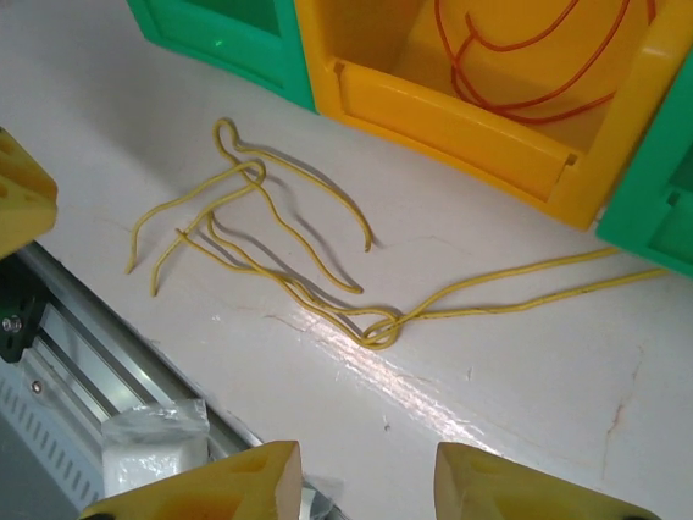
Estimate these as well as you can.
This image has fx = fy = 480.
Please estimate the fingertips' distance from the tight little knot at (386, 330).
134 millimetres
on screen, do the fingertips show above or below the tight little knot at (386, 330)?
below
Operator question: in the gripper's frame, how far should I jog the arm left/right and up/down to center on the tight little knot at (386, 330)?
right by 9 millimetres and down by 45 millimetres
